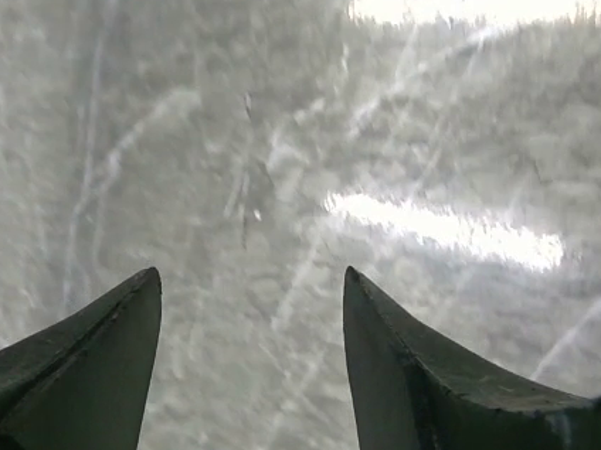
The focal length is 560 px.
### Point <221, 53> and point <411, 212>: which one is nearer to the camera? Reply in plain English.
Point <411, 212> is closer.

### Which is nearer in depth, point <152, 53> or point <10, 292>? Reply in plain English.
Point <152, 53> is in front.

### At what distance from the camera does point <512, 370> appear? Reply in plain English.
Maybe 21.5cm.

### Depth of point <438, 248> from the viewer? Reply in plain English.
Maybe 22.2cm.

### depth of point <58, 135>
Reply in plain English.
37.7cm, roughly.

